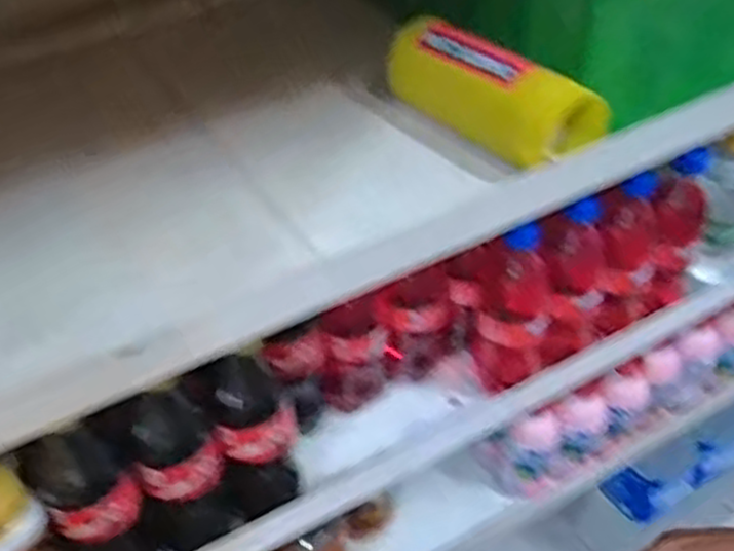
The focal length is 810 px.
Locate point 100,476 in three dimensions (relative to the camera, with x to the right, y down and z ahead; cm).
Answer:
(-15.7, 11.8, 46.3)

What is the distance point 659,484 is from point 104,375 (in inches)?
31.60

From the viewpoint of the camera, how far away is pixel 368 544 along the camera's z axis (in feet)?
2.470

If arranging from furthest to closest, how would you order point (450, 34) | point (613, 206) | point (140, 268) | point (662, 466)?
point (662, 466), point (613, 206), point (450, 34), point (140, 268)

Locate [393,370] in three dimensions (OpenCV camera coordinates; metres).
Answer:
(0.021, 0.079, 0.663)

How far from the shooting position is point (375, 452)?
2.136ft

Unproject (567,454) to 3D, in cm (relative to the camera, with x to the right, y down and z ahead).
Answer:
(19.7, 17.9, 79.6)

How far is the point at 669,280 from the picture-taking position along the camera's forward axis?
0.701m

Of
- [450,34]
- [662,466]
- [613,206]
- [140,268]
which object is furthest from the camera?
[662,466]

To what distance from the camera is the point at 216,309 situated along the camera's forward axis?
0.463 m

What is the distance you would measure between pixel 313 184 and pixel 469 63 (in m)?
0.132

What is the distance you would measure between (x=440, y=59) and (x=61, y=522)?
15.08 inches

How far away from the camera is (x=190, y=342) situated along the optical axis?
45.3cm

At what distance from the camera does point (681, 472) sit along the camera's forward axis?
102.7 cm

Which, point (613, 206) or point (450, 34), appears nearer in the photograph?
point (450, 34)

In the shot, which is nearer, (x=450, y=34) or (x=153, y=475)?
(x=153, y=475)

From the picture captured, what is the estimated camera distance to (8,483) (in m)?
0.447

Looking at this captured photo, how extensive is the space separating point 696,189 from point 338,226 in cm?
34.5

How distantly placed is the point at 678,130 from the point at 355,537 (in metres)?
0.451

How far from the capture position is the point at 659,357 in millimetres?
808

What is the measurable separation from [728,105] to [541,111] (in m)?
0.162

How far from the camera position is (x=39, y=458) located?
0.456m

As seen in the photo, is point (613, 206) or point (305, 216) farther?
point (613, 206)
